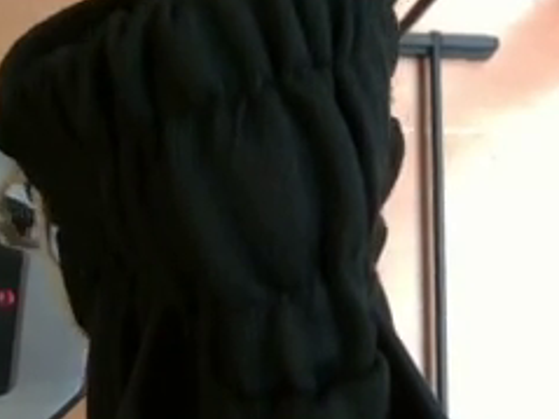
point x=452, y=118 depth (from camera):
4.7 feet
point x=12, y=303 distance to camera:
3.3 feet
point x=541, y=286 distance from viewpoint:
4.6 feet
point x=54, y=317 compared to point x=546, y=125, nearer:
point x=54, y=317
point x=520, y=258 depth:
4.6 feet
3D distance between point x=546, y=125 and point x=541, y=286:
1.0 feet
